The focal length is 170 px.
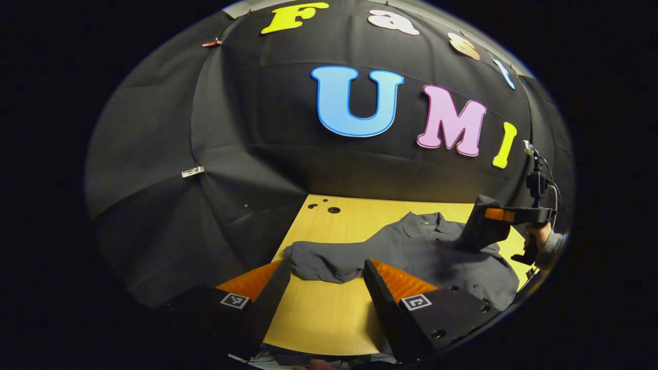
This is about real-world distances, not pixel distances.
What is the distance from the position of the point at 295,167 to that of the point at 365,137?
0.33 metres

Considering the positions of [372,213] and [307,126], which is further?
[372,213]

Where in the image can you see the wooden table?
(329, 313)

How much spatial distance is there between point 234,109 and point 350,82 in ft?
1.48

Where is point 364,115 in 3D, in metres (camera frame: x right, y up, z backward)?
(0.127, 0.295, -0.524)

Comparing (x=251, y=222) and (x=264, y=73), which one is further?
(x=251, y=222)

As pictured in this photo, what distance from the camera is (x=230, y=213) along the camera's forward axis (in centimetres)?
60.4

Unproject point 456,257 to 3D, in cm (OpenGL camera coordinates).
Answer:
(42.6, -25.8, -37.5)

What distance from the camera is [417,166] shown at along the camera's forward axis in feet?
2.06

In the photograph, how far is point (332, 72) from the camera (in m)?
0.43

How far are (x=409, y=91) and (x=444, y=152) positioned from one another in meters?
0.32

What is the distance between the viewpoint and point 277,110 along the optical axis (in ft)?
1.74

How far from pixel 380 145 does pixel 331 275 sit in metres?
0.53

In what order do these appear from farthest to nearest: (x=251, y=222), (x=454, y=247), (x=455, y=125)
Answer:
(x=251, y=222), (x=455, y=125), (x=454, y=247)

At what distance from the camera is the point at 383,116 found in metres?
0.52

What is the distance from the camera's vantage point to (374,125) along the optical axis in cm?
54.1

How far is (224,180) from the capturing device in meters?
0.57

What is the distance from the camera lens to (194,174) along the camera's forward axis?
44.0 centimetres
